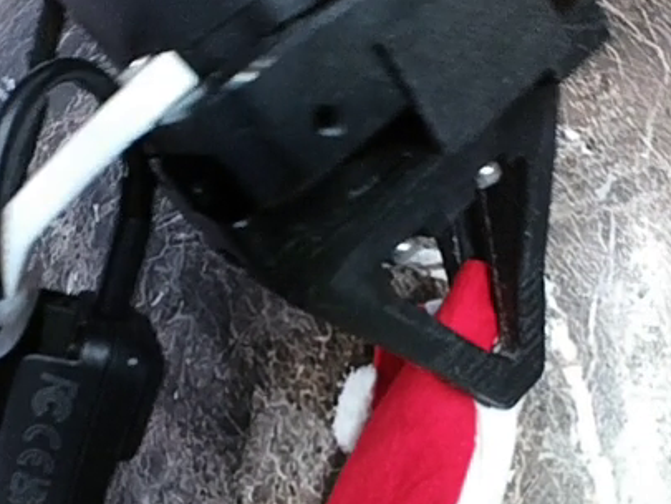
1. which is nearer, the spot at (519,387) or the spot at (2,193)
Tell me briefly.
Should be the spot at (2,193).
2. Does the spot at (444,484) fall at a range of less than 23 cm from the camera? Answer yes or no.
yes
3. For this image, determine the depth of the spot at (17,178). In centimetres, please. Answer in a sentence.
I'd say 6.7 cm.
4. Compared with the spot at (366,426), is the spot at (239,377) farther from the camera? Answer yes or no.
yes
